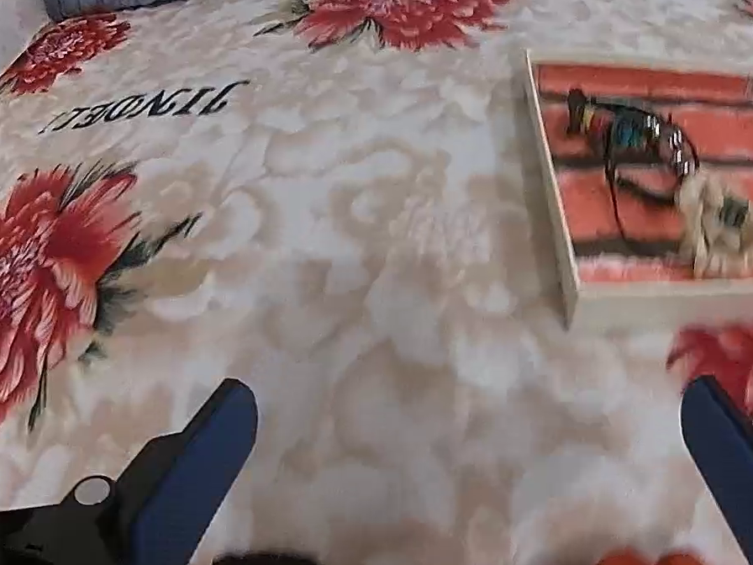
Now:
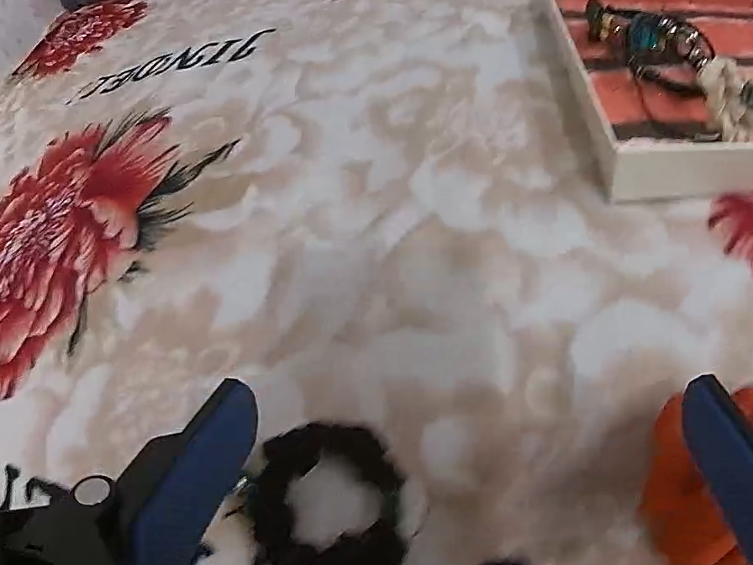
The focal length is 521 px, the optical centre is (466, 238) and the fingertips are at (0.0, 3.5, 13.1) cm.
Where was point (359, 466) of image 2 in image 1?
out of view
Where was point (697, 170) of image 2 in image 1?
[663, 306]
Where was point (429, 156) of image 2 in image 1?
[389, 263]
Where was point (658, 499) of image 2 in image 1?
out of view
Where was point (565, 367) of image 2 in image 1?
[505, 510]
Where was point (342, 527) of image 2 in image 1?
out of view
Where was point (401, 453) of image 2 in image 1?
out of view
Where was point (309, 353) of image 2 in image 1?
[260, 472]
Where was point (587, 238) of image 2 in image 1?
[540, 374]
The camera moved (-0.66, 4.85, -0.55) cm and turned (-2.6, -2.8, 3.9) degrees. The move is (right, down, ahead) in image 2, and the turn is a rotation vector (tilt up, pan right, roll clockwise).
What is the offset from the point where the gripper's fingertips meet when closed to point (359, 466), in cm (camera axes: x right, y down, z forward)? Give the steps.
Match in image 1: out of view, so can't triangulate
Depth ≈ 17.5 cm
Right of the camera ≈ -3.9 cm
Down from the camera ≈ 8.4 cm
Offset = (right, down, depth) - fingertips = (-3.9, 8.4, 17.5) - (0.0, 3.5, 13.1) = (-3.9, 4.9, 4.4) cm
Is that point where the fingertips would close? no
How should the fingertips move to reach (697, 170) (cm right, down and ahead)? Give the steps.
Match in image 1: (663, 306)
Lens distortion: too large to triangulate
Depth ≈ 23.2 cm
Right of the camera ≈ 11.2 cm
Down from the camera ≈ -3.3 cm
Offset = (right, down, depth) - fingertips = (11.2, -3.3, 23.2) - (0.0, 3.5, 13.1) = (11.2, -6.8, 10.1) cm
Is that point where the fingertips would close? no
